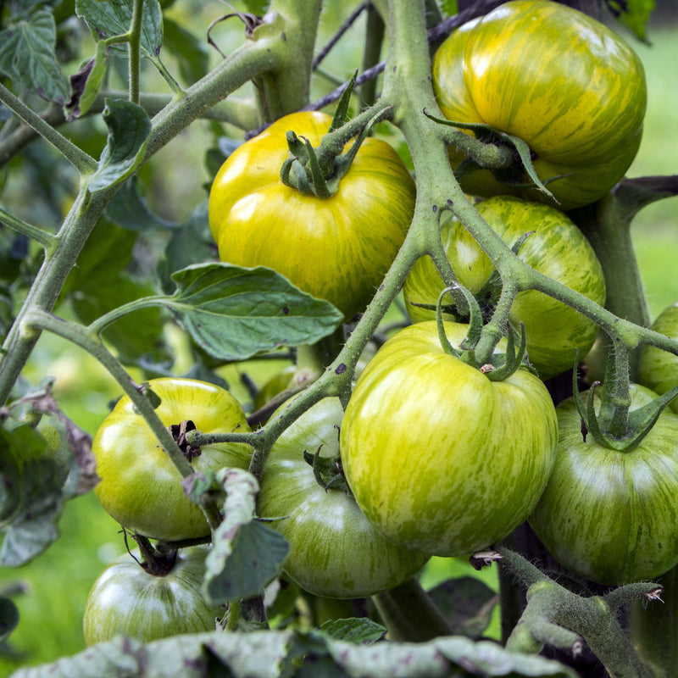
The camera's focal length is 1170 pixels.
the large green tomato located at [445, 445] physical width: 0.067 m
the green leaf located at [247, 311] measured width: 0.028 m
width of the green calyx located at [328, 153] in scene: 0.025 m
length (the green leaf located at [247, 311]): 0.053 m
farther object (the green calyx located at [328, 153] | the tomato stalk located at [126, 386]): the green calyx
